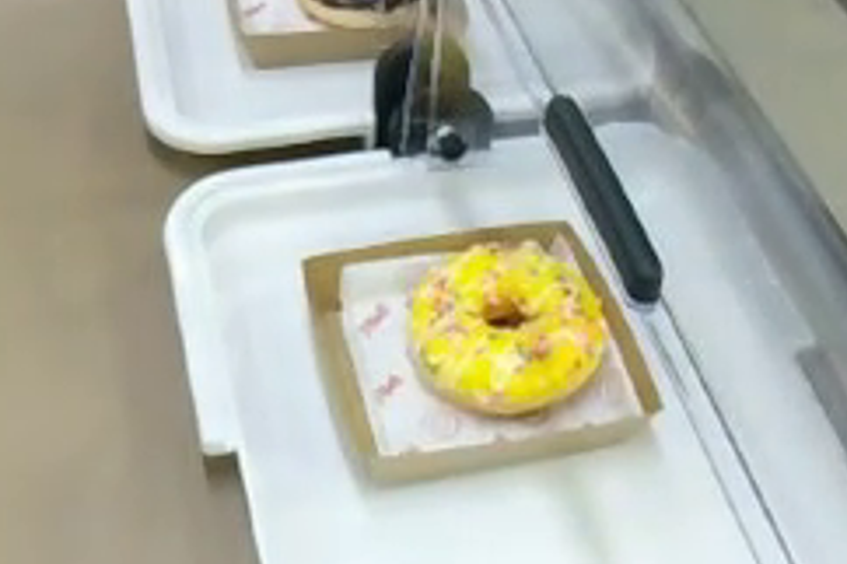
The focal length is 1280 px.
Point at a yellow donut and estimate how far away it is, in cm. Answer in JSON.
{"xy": [505, 324], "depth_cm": 61.0}
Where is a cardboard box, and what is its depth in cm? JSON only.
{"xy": [526, 439], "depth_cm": 57.2}
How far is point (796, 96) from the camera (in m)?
2.196
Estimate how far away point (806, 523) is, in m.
0.355
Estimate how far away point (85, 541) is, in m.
0.557
